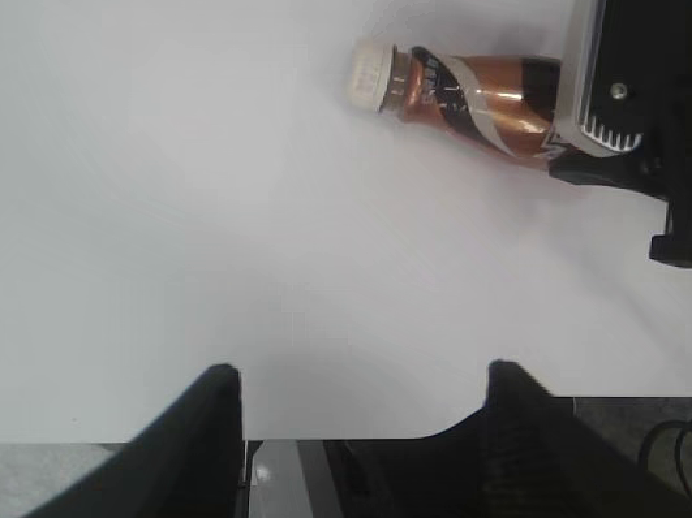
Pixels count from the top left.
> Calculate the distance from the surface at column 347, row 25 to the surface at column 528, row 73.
They're about 9.8 cm apart.
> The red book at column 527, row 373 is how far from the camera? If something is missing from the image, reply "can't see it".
can't see it
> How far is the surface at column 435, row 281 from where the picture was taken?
Close to 35.6 cm.
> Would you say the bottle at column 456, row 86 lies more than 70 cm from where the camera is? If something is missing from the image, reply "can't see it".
No.
